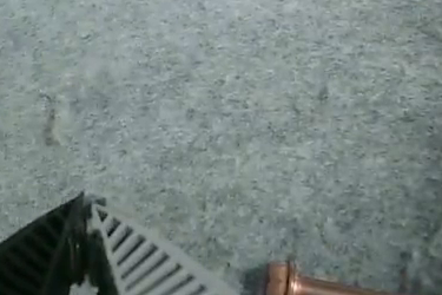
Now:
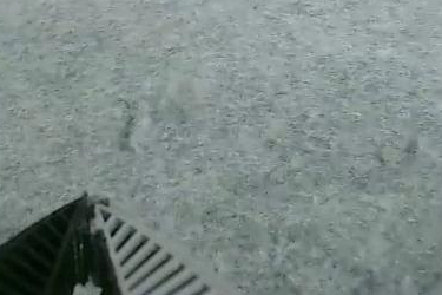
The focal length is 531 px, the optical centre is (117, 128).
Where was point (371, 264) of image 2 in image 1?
[295, 213]
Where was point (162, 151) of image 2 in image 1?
[86, 139]
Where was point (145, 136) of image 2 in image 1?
[69, 127]
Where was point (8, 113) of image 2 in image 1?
out of view
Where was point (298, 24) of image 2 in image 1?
out of view
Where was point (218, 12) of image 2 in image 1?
out of view
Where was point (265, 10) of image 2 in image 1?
out of view
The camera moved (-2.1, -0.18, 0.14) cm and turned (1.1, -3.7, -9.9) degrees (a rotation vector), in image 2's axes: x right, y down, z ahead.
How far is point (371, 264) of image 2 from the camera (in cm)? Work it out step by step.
Match in image 1: (295, 213)
Lens distortion: small
Without the rotation = (295, 213) rotated by (-1.1, 3.7, 9.9) degrees = (316, 259)
Shift in x = 316 − 371 = -55 px
Pixels from centre = 316 − 117 = 199 px
Depth = (focal length × move right − pixels from centre × move ahead) ÷ shift = (531 × (-2.1) − 199 × 0.14) ÷ (-55) = (-1115.1 − 27.86) ÷ (-55) = -1142.96 ÷ (-55) = 20.8 cm
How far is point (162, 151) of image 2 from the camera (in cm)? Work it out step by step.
Match in image 1: (86, 139)
Lens distortion: small
Without the rotation = (86, 139) rotated by (-1.1, 3.7, 9.9) degrees = (118, 147)
Shift in x = 118 − 162 = -44 px
Pixels from centre = 118 − 117 = 1 px
Depth = (focal length × move right − pixels from centre × move ahead) ÷ shift = (531 × (-2.1) − 1 × 0.14) ÷ (-44) = (-1115.1 − 0.14) ÷ (-44) = -1115.24 ÷ (-44) = 25.3 cm
